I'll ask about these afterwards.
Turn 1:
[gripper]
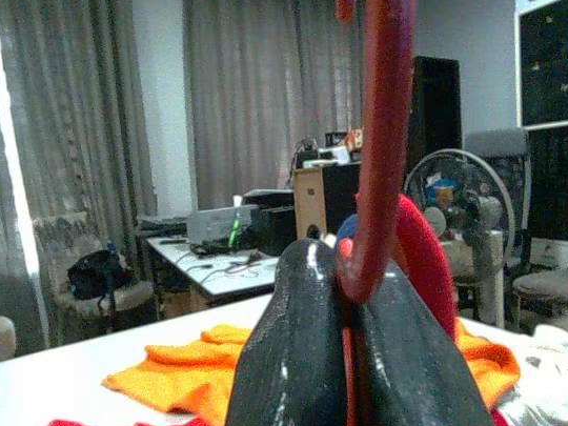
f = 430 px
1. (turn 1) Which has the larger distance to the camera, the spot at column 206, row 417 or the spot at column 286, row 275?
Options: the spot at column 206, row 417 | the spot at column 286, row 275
the spot at column 206, row 417
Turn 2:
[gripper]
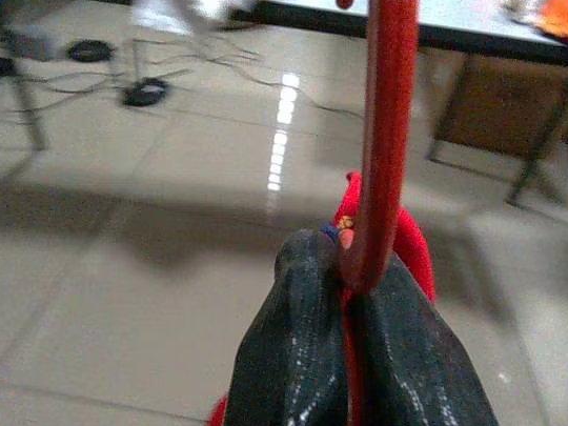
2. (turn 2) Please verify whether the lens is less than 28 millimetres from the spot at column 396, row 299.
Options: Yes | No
No
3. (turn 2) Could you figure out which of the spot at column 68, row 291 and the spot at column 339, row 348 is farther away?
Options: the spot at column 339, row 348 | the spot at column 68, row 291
the spot at column 68, row 291
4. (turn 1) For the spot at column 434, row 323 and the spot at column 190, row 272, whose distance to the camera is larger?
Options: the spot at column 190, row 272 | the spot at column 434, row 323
the spot at column 190, row 272
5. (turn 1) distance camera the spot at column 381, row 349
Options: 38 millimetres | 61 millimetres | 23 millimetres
61 millimetres
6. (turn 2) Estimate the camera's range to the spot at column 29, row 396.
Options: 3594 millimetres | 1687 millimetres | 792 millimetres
792 millimetres
